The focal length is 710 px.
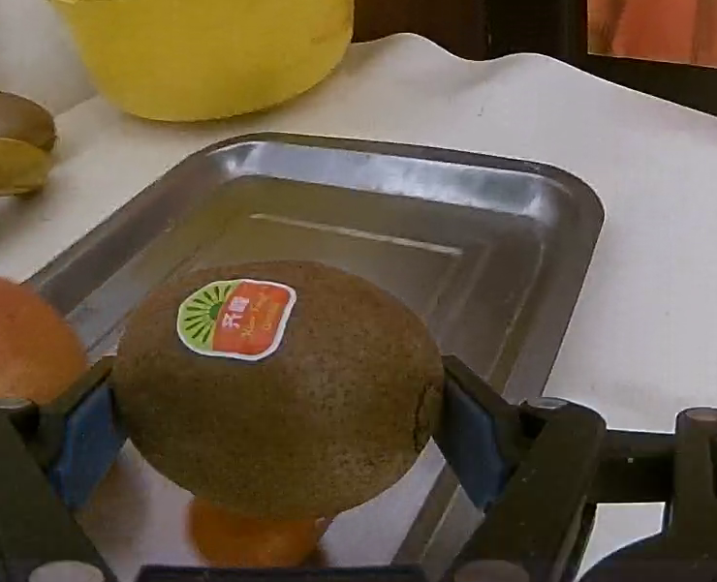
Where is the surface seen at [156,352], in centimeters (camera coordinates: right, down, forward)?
(-3.3, 1.1, 11.6)

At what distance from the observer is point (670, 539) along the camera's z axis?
6.6cm

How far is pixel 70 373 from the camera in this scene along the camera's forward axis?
203 millimetres

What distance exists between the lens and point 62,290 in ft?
0.959

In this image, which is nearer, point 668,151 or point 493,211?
point 493,211

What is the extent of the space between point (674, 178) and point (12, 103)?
1.214 ft

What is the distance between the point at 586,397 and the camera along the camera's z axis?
0.232 metres

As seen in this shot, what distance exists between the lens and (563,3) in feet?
2.149

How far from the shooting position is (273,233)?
0.326m

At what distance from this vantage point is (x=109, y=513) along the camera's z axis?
211mm

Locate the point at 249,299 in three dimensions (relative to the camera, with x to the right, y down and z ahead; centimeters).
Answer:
(-1.8, 0.2, 11.9)

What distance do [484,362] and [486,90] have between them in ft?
0.733

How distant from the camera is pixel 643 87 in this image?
26.64 inches

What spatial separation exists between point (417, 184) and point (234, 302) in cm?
22.6

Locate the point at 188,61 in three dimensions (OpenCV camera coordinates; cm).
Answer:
(-9.0, -12.2, 36.6)

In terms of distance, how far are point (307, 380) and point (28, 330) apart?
12.3cm

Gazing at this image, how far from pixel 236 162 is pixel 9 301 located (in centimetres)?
18.9

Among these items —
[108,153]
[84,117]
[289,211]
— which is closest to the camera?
[289,211]

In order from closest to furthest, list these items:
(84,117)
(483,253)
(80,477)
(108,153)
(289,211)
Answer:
(80,477)
(483,253)
(289,211)
(108,153)
(84,117)

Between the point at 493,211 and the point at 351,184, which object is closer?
the point at 493,211

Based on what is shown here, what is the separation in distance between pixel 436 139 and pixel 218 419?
29.5 cm

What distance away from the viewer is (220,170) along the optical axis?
14.40 inches

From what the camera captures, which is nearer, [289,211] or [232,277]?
[232,277]
